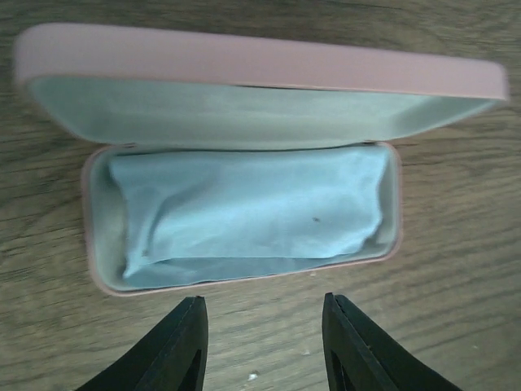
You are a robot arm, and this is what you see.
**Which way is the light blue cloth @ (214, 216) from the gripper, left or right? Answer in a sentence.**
Aligning the TCP with the light blue cloth @ (214, 216) requires a shift to the left.

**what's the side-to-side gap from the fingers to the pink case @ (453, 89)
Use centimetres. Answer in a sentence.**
With respect to the gripper tips, the lateral displacement of the pink case @ (453, 89) is 6.6 centimetres right.

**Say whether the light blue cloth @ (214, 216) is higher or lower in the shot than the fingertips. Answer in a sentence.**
In the shot, the light blue cloth @ (214, 216) appears higher than the fingertips.

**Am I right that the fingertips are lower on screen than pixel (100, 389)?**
No.

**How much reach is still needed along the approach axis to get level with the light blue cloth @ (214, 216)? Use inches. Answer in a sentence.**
The fingertips would draw level with the light blue cloth @ (214, 216) after a forward move of 2.9 inches.

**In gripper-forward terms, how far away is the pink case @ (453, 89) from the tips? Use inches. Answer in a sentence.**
Along where the gripper points, the separation between its tips and the pink case @ (453, 89) is 1.8 inches.

